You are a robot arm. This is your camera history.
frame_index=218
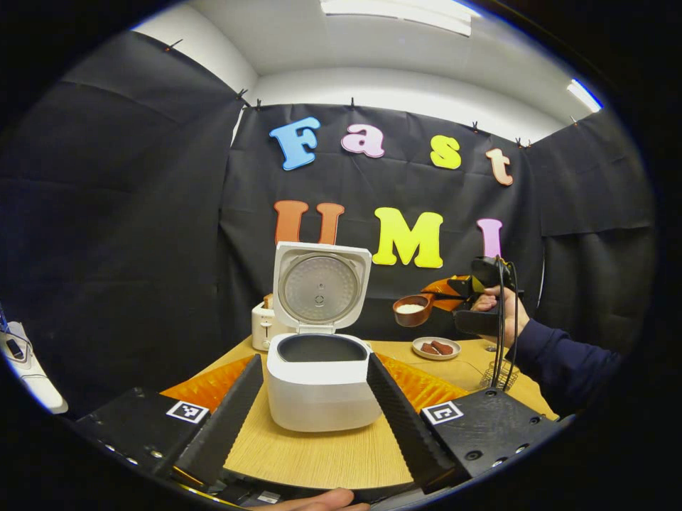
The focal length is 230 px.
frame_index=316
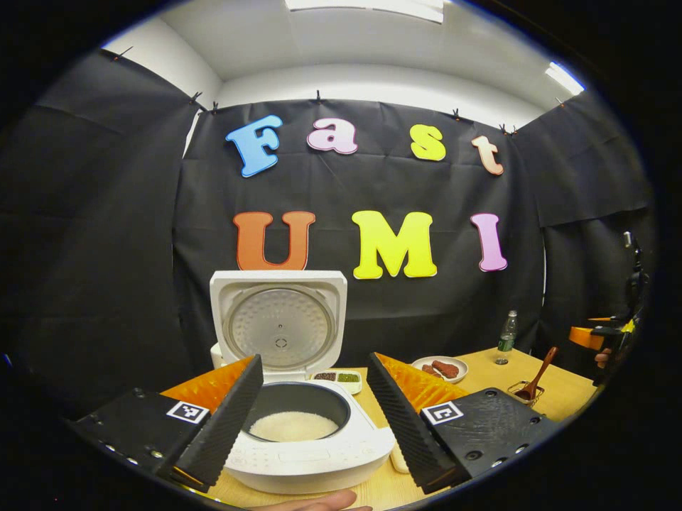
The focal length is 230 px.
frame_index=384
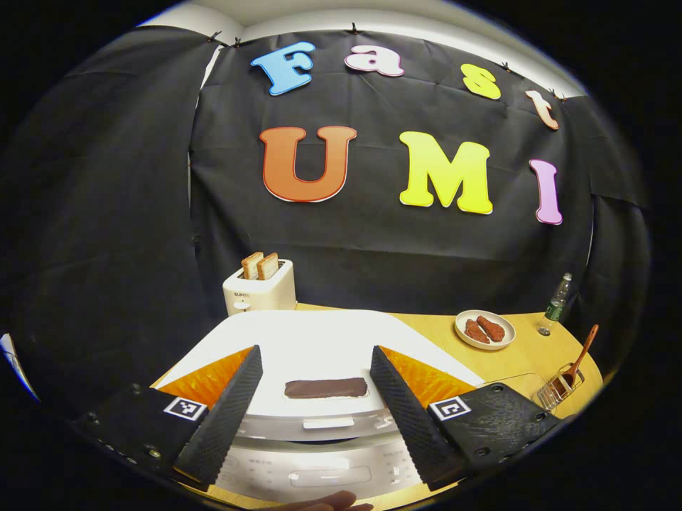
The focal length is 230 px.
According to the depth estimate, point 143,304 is 0.496 meters from the camera.
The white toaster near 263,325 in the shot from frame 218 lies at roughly 0.615 meters from the camera.
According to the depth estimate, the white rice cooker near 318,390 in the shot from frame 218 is 0.265 meters from the camera.
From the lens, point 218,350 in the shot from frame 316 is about 0.458 meters away.
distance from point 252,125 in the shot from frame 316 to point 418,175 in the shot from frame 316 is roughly 0.764 meters
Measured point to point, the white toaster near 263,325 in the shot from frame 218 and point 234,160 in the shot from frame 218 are 0.851 meters apart.
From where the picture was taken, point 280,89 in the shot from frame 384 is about 0.561 meters away.
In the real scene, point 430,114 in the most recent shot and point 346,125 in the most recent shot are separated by 0.289 meters, point to point.
